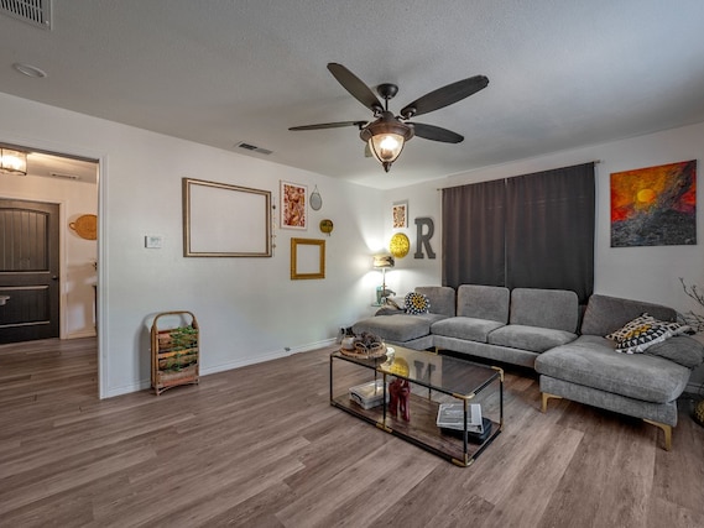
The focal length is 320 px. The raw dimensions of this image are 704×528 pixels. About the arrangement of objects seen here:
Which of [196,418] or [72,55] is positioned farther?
[196,418]

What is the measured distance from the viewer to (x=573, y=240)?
3.45m

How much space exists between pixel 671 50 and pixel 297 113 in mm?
2463

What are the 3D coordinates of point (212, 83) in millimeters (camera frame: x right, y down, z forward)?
(-960, -1250, 2292)

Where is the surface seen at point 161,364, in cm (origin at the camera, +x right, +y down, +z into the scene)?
(-172, 91, 302)

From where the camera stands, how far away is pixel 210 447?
7.09ft

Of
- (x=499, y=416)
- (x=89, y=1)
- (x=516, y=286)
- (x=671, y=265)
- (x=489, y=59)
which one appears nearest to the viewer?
(x=89, y=1)

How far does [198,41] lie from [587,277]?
156 inches

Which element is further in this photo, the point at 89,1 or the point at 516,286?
the point at 516,286

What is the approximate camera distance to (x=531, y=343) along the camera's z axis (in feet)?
10.2

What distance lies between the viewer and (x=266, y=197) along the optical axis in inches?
159

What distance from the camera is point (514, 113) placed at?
2631 millimetres

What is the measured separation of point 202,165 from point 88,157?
930 millimetres

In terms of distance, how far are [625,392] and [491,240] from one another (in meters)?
2.31

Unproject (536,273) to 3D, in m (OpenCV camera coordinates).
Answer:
(2.18, 0.12, 3.73)

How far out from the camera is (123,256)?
3052 mm

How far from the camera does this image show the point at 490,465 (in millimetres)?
1883

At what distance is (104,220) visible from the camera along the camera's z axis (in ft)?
9.74

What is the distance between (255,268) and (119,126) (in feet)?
6.05

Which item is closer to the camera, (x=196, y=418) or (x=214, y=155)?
(x=196, y=418)

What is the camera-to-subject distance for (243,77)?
221 cm

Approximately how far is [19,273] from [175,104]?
171 inches

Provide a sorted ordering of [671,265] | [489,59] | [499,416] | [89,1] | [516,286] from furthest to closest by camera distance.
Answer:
[516,286]
[671,265]
[499,416]
[489,59]
[89,1]
